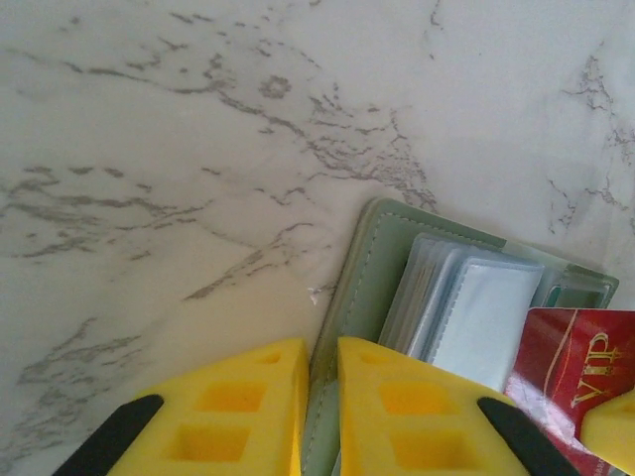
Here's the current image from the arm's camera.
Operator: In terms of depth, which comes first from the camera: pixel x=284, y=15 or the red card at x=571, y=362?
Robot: Pixel x=284, y=15.
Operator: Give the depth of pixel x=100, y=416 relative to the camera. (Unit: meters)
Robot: 0.069 meters.
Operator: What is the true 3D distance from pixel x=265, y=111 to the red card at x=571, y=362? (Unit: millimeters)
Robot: 128 millimeters.
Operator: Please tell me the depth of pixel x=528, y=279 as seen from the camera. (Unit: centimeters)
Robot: 11.2 centimeters.
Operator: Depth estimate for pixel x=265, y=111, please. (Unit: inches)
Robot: 2.7 inches.
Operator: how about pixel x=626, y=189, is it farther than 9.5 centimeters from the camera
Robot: Yes.
